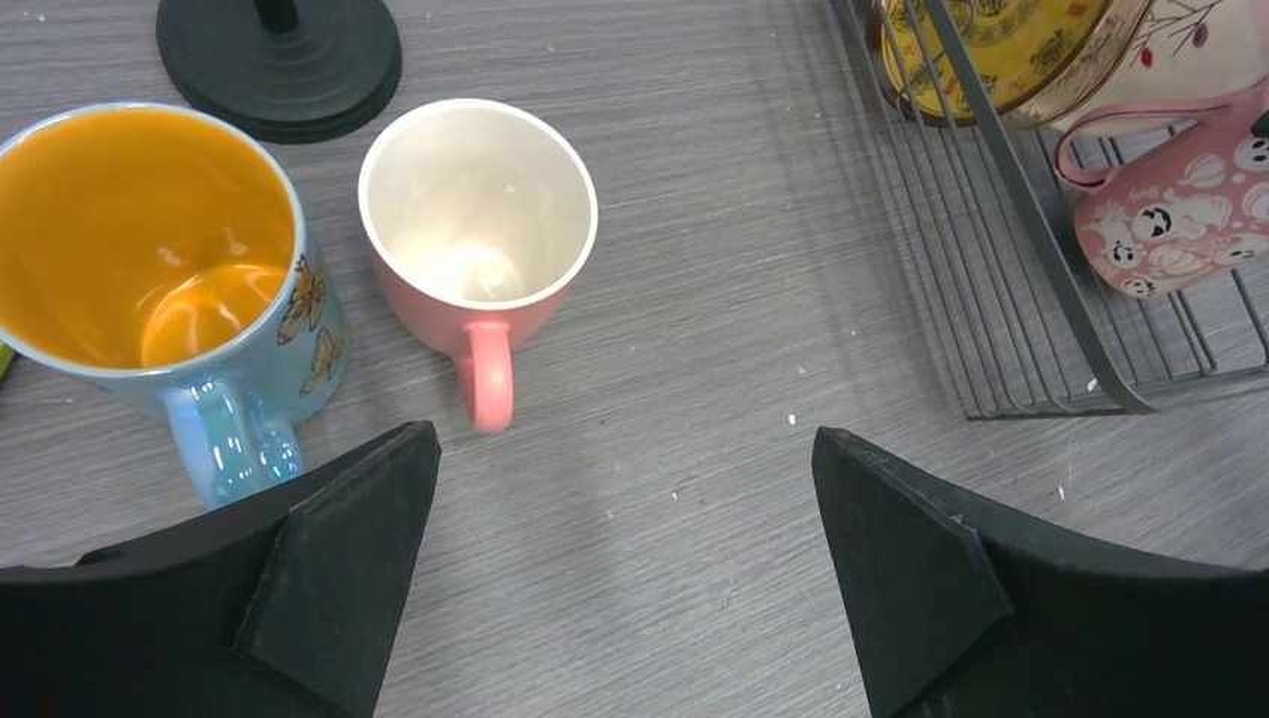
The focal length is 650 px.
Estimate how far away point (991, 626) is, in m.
0.076
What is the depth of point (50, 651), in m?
0.053
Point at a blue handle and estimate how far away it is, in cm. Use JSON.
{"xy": [235, 442], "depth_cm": 18.5}
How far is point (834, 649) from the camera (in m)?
0.324
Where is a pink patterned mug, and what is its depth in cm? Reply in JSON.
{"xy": [1173, 208], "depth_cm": 36.6}
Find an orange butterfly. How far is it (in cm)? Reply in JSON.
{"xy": [306, 305], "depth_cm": 20.4}
